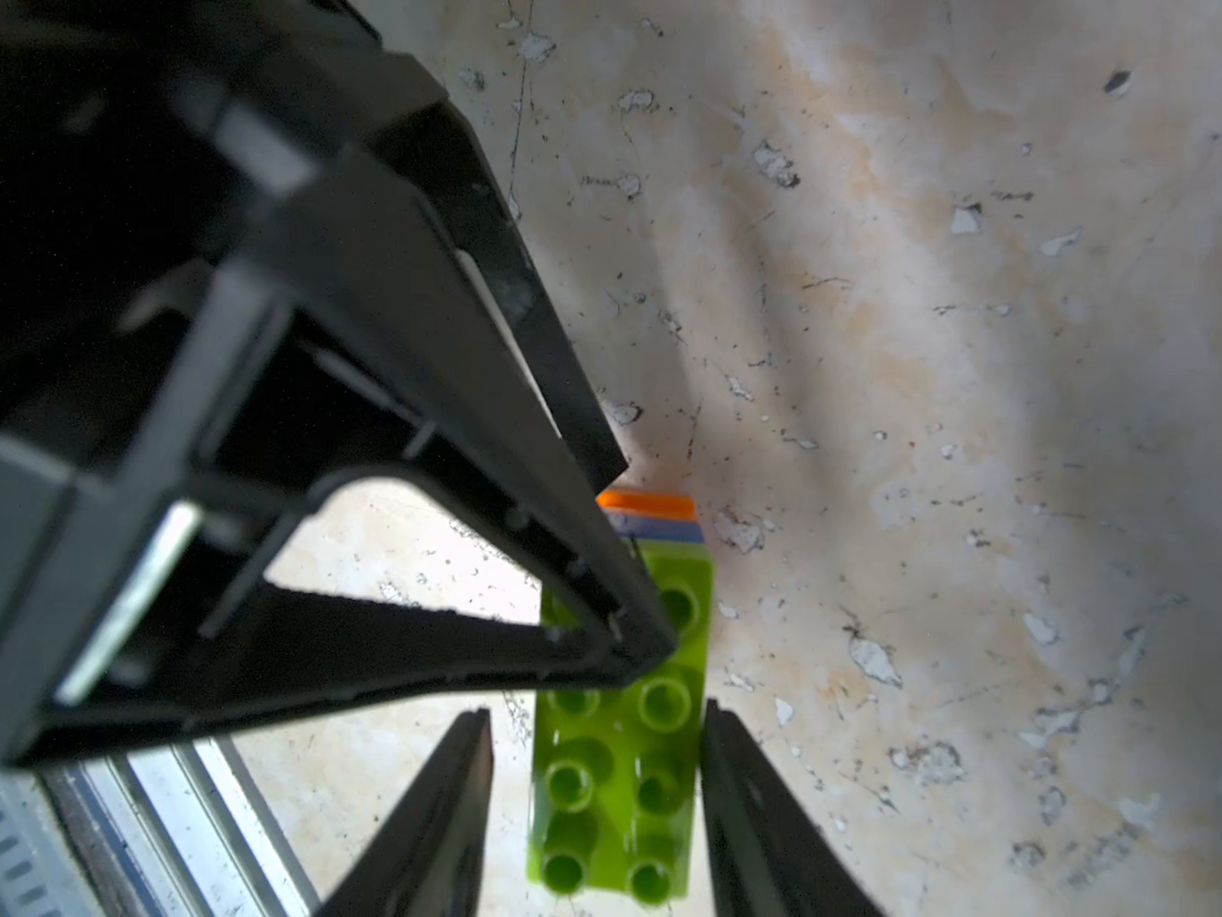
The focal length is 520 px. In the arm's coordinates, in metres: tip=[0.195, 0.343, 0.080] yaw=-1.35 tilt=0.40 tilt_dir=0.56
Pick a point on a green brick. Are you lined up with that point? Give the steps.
Green brick: at (616, 779)
Where the gripper would land: (577, 742)
Error right in the picture ≈ 0.008 m
Error up in the picture ≈ -0.003 m
Picture right, in the arm's axes = (cos(yaw), sin(yaw)) = (cos(-1.35), sin(-1.35)) = (0.219, -0.976)
Picture up, in the arm's axes = (-sin(yaw), cos(yaw)) = (0.976, 0.219)
Move = error right × picture right + error up × picture up = 0.008 × (0.219, -0.976) + (-0.003) × (0.976, 0.219) = (-0.001, -0.008) m
Goal = tip + move = (0.195, 0.343) + (-0.001, -0.008) = (0.194, 0.335) m
Distance to move = √((-0.001)² + (-0.008)²) = 0.008 m
Lined up (within 0.02 m)? 0.008 < 0.02, so yes
